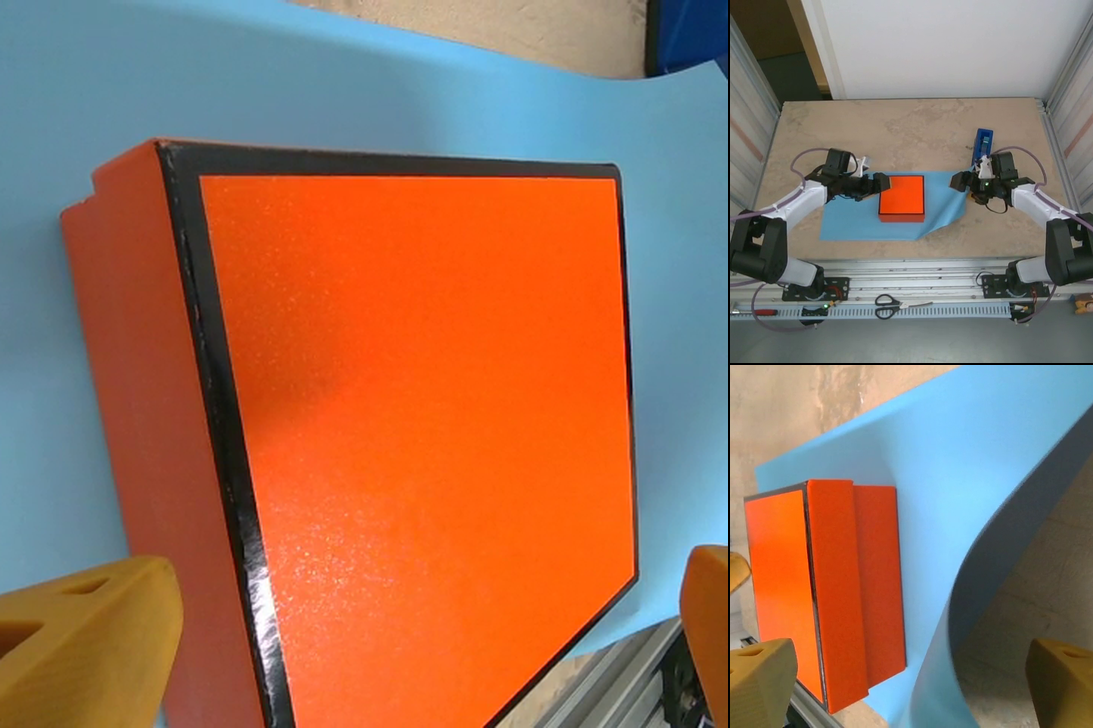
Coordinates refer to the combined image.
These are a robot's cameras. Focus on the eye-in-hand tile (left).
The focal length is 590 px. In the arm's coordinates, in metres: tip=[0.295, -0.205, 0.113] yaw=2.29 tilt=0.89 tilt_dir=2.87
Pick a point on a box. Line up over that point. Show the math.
Box: at (426, 395)
Where the gripper would land: (320, 536)
Error right in the image ~ 0.027 m
Error up in the image ~ 0.027 m
Image right, in the arm's axes = (cos(yaw), sin(yaw)) = (cos(2.29), sin(2.29)) = (-0.659, 0.752)
Image up, in the arm's axes = (-sin(yaw), cos(yaw)) = (-0.752, -0.659)
Move = error right * image right + error up * image up = 0.027 * (-0.659, 0.752) + 0.027 * (-0.752, -0.659) = (-0.038, 0.003) m
Target = tip + move = (0.295, -0.205) + (-0.038, 0.003) = (0.257, -0.202) m
Length of the move = sqrt((-0.038)**2 + 0.003**2) = 0.038 m
Lined up already (within 0.02 m)? 0.038 >= 0.02, so no
